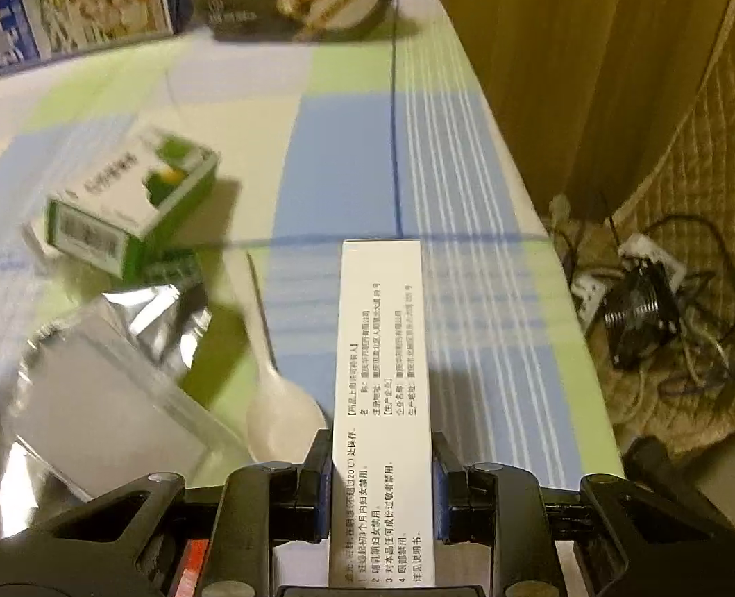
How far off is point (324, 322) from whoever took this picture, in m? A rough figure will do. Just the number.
0.27

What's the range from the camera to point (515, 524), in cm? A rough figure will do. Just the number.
7

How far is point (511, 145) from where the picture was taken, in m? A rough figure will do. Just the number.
0.80

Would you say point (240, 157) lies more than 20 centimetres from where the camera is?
Yes

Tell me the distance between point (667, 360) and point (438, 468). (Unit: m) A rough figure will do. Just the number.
0.63

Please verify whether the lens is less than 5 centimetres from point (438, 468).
No

